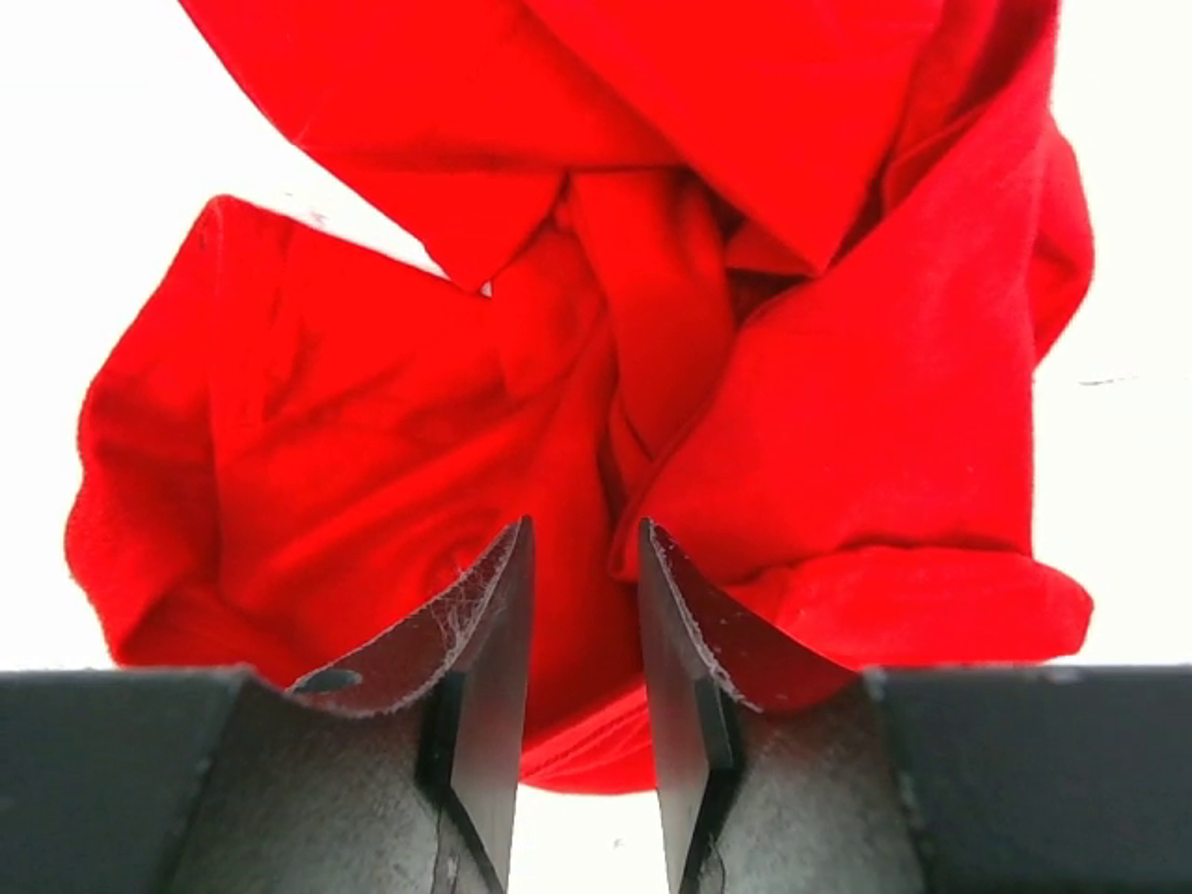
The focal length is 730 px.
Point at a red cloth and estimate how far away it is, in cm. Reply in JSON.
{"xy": [775, 233], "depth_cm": 12.6}
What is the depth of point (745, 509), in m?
0.167
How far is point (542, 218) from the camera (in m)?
0.172
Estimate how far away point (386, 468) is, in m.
0.188
